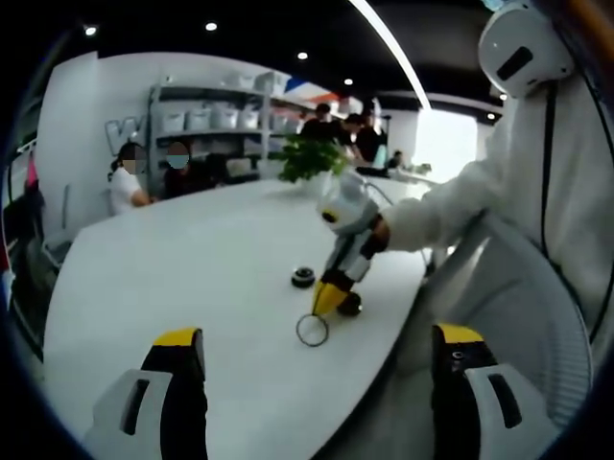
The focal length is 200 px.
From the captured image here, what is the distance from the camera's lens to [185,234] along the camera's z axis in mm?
518

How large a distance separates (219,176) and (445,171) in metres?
4.72

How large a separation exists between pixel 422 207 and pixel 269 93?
266.1cm

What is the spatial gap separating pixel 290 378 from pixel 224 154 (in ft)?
9.77

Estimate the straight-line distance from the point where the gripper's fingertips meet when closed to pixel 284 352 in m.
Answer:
0.14

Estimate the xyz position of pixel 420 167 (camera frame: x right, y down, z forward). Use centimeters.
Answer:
(216.4, -135.5, 355.9)

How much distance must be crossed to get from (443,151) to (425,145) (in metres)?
0.50

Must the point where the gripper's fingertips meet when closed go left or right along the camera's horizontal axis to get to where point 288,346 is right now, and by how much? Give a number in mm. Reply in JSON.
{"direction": "left", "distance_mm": 36}

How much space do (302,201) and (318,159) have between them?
201 millimetres

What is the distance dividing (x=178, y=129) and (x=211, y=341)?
2.13m

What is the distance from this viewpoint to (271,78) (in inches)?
82.24

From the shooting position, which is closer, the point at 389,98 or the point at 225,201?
the point at 225,201

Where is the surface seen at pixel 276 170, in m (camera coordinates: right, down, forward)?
(-0.271, -0.474, 1.439)

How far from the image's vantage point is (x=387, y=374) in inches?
8.51

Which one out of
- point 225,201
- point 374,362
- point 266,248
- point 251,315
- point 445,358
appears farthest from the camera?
point 225,201

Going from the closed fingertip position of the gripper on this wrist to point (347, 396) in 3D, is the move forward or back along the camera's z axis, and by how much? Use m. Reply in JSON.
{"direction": "forward", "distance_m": 0.052}

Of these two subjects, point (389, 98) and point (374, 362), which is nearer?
point (374, 362)

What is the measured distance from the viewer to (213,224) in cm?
59.5

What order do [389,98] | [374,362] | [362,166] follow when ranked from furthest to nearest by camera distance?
[389,98]
[362,166]
[374,362]

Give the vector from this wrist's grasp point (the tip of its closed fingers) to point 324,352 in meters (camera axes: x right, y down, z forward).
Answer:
(0.011, 0.090, 0.110)

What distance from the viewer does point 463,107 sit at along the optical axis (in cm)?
313.9

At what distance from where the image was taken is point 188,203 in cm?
83.3

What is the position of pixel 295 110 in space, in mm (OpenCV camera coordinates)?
(-298, -2105, 3011)

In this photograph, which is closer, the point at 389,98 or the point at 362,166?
the point at 362,166

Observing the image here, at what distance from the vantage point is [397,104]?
166.51 inches

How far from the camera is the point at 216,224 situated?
23.46 inches

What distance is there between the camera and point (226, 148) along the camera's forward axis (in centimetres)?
254.1
